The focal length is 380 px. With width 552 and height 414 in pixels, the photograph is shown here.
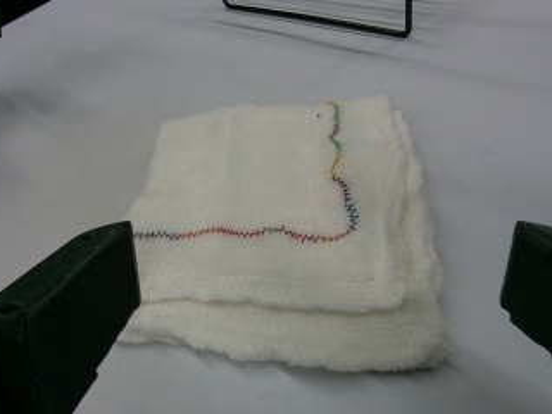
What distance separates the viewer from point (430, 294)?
14.0 cm

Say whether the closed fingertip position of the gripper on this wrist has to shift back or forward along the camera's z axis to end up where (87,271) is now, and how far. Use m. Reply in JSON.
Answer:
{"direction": "back", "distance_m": 0.042}

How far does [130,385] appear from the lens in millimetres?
151

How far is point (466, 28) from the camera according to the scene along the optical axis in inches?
9.86

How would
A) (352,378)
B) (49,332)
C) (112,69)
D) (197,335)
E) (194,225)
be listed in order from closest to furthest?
(49,332) < (352,378) < (197,335) < (194,225) < (112,69)

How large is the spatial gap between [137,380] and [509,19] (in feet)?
0.995

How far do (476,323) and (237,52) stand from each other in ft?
0.866

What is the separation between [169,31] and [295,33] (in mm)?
139

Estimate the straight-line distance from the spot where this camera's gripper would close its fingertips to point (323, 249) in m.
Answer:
0.049

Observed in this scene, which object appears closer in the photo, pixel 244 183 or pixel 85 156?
pixel 244 183

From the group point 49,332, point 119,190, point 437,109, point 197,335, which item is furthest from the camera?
point 119,190

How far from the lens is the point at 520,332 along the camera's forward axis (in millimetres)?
128

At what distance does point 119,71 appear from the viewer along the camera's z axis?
0.339m

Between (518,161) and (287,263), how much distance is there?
0.390ft

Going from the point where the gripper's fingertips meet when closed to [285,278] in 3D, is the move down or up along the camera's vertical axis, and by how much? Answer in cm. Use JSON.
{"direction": "down", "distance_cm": 2.1}

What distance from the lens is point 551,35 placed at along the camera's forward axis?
225 millimetres

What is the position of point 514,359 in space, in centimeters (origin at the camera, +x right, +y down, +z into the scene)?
(8.0, 5.1, 12.3)

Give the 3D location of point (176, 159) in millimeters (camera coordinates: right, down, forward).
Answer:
(-58, -28, 219)

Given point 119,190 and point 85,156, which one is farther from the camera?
point 85,156

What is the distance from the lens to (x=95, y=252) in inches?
2.90

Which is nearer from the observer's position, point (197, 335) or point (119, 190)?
point (197, 335)

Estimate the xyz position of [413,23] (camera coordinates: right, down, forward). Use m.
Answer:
(0.100, -0.134, 0.270)

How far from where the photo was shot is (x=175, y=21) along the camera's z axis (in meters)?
0.382

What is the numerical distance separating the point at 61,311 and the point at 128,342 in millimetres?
110

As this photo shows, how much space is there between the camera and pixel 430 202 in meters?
0.171

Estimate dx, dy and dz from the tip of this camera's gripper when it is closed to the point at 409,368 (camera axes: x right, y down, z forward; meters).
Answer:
(0.035, 0.048, 0.016)

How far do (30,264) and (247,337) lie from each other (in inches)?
5.55
